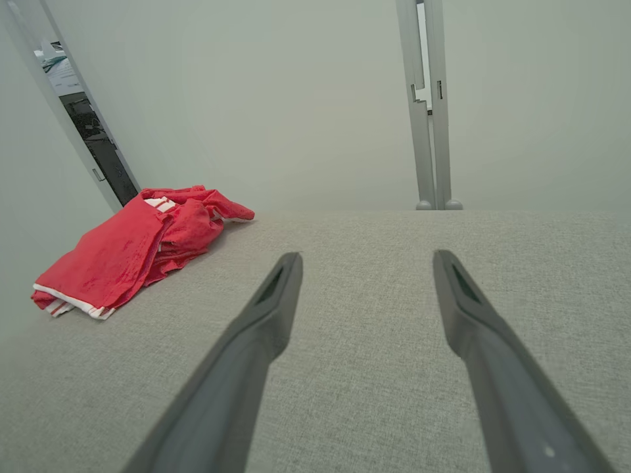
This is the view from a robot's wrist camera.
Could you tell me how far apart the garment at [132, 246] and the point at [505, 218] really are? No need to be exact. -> approx. 488 mm
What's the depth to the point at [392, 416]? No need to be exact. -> approx. 209 mm
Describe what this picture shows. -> Two dark gripper fingers reach over a plain grey surface, with a crumpled red cloth with white trim at the left and pale panels behind.
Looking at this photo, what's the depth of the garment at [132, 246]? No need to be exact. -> approx. 460 mm
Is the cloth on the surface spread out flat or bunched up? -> It is loosely folded and bunched up rather than spread out flat.
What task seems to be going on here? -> The gripper seems to be about to handle a piece of cloth, perhaps to pick it up or fold it.
